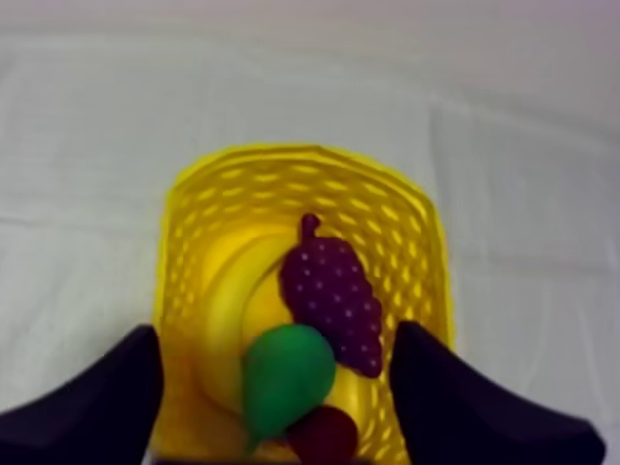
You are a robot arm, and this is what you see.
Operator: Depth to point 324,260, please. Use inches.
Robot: approximately 13.6 inches
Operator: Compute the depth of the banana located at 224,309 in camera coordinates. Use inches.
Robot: approximately 13.6 inches
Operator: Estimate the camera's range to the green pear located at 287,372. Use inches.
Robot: approximately 11.6 inches
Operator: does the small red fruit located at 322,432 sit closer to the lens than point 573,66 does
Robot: yes
